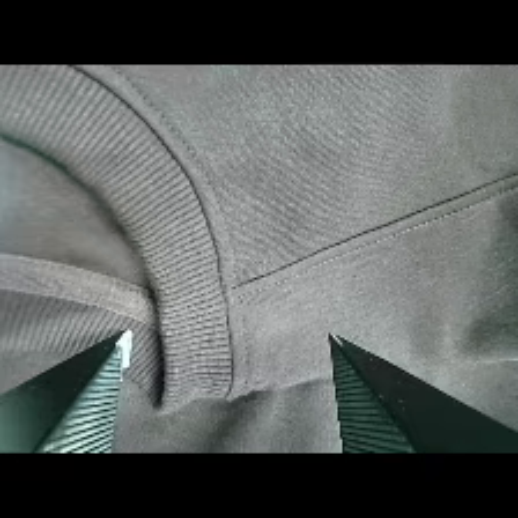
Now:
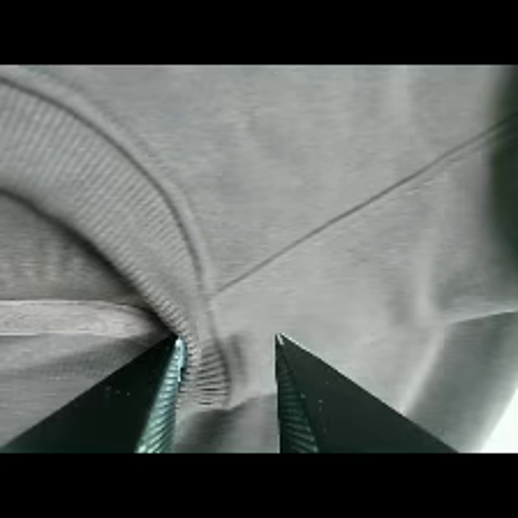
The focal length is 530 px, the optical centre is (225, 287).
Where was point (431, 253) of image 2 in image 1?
out of view
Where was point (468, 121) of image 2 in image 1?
out of view
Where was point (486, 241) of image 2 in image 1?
out of view
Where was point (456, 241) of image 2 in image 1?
out of view
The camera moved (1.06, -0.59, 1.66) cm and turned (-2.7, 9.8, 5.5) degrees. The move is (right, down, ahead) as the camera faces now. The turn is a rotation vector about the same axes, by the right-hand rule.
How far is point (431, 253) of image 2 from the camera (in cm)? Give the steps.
Same point in image 1: out of view, so can't triangulate
Depth by eye ≈ 20.6 cm
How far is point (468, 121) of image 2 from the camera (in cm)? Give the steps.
Same point in image 1: out of view, so can't triangulate
Depth by eye ≈ 18.8 cm
